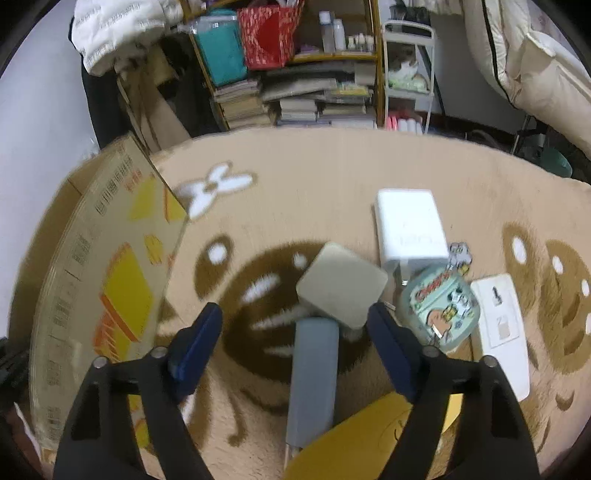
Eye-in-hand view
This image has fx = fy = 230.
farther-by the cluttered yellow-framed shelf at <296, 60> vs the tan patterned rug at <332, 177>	0.401m
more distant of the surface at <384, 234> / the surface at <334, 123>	the surface at <334, 123>
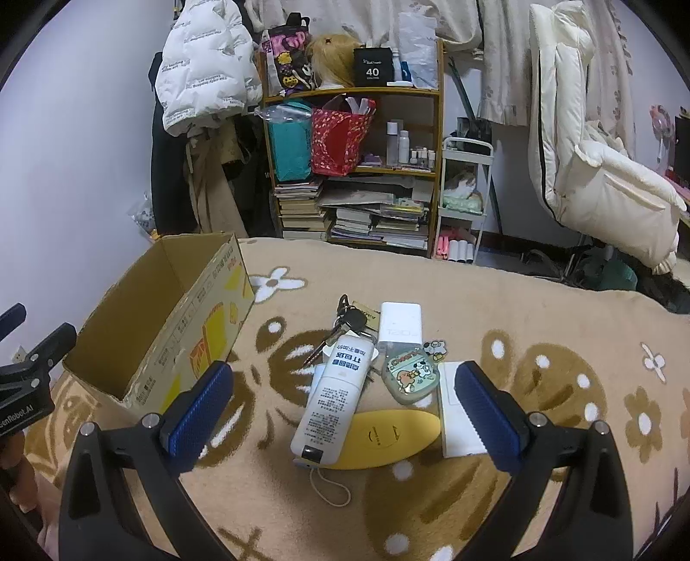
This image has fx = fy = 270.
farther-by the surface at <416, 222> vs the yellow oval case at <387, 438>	0.870m
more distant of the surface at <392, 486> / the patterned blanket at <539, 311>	the patterned blanket at <539, 311>
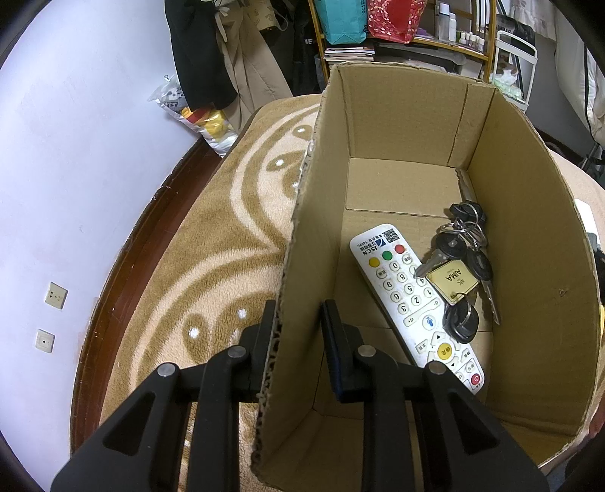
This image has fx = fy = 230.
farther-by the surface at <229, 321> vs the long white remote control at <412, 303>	0.056m
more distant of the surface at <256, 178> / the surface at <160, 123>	the surface at <160, 123>
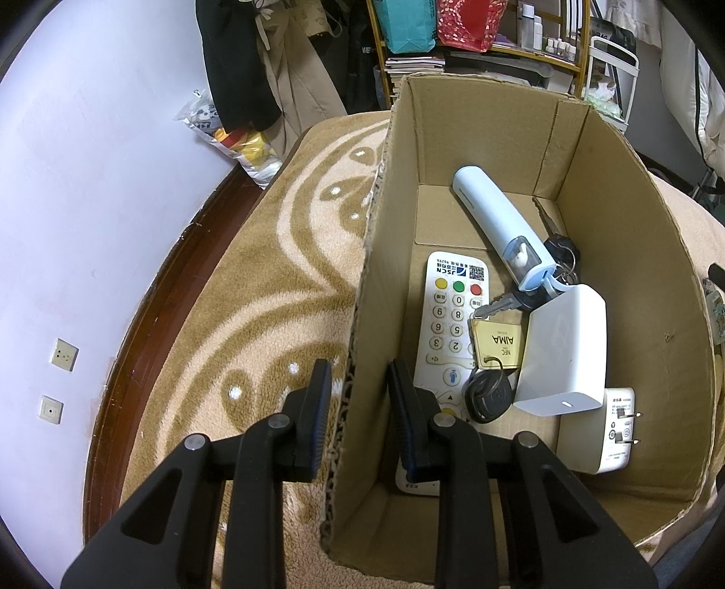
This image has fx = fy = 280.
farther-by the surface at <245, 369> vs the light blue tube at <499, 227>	0.035m
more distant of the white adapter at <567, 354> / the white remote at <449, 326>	the white remote
